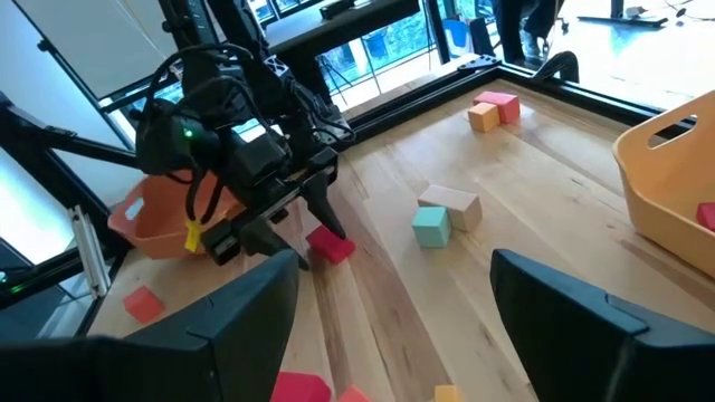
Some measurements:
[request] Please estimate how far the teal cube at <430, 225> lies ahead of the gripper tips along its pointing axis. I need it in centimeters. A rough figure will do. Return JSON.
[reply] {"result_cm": 23}
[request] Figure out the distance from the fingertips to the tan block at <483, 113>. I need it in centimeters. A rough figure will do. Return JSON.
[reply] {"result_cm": 45}
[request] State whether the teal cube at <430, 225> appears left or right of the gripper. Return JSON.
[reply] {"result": "right"}
